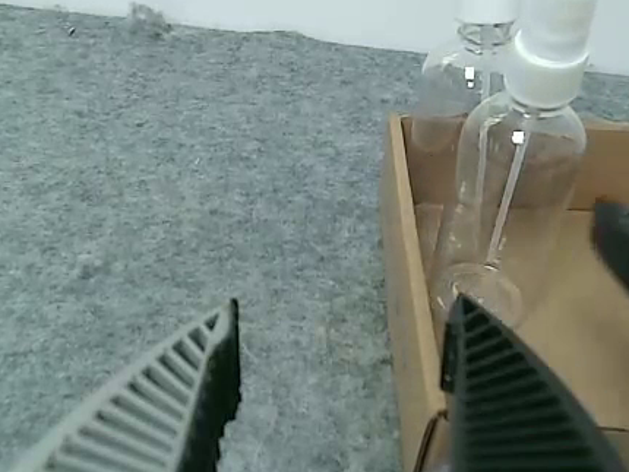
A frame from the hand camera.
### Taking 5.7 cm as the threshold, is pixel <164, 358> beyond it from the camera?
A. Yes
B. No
A.

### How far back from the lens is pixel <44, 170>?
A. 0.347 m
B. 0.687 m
A.

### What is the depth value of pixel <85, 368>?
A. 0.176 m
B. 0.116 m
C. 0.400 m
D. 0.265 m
D.

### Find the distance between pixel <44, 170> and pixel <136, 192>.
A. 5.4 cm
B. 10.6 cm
A.

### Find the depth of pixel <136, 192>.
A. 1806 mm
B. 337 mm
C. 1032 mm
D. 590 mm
B.

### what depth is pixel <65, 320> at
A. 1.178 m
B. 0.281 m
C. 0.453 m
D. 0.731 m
B.

